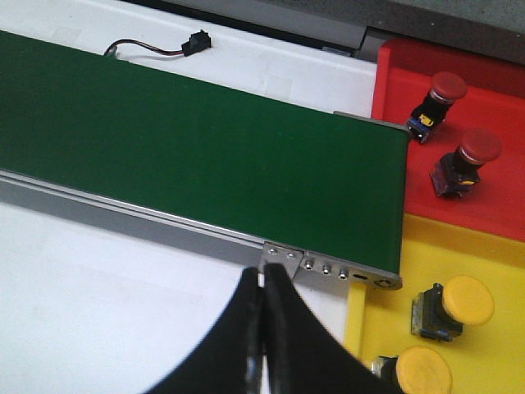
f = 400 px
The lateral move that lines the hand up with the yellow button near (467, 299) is 15.1 cm right.
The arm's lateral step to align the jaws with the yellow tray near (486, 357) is 19.4 cm right.
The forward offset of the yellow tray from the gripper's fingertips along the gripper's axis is 18.6 cm.
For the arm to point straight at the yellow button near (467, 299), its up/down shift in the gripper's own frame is 11.4 cm down.
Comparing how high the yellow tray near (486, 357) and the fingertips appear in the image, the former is lower.
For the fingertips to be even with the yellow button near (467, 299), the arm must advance 16.0 cm.
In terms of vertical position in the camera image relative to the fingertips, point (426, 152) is further up.
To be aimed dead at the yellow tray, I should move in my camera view down.
